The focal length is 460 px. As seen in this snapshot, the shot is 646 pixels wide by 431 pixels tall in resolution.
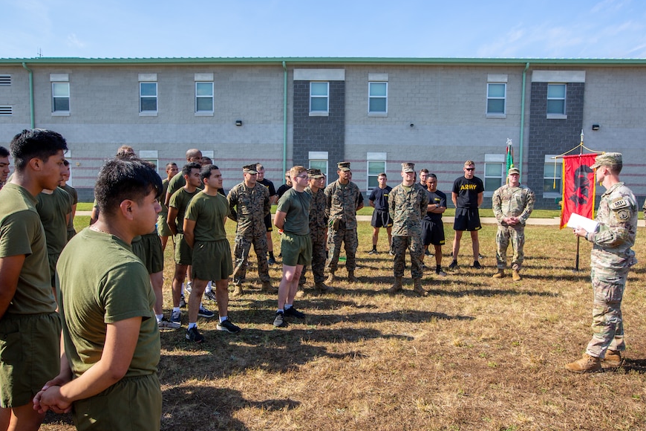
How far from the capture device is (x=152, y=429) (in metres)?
2.18

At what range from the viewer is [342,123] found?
2318cm

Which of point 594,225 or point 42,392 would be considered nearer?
point 42,392

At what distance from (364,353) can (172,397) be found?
216cm

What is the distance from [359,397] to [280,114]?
20183mm

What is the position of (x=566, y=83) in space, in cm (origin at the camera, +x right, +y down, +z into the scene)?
(1194, -644, 2268)

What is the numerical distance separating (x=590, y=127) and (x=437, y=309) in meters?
20.1

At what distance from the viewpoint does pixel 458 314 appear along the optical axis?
684 cm

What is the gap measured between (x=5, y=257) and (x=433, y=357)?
427 centimetres

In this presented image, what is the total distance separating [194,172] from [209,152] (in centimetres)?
1788

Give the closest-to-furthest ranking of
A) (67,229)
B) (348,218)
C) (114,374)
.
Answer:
1. (114,374)
2. (67,229)
3. (348,218)

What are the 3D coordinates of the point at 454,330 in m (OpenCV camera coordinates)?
(1.77, 1.54, 6.17)

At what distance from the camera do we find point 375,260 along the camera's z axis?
427 inches

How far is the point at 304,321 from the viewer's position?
6.56 m

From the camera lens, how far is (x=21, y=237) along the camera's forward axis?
267 cm

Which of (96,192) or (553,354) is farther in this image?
(553,354)

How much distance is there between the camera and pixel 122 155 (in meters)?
5.55

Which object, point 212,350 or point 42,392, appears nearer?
point 42,392

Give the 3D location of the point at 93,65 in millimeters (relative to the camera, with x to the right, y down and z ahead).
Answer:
(-11344, -7424, 23199)

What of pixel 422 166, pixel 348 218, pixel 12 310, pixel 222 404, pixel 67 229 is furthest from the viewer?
pixel 422 166

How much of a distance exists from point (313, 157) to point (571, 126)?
12.7 m

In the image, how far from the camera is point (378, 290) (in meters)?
8.20

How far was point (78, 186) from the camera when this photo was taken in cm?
2347
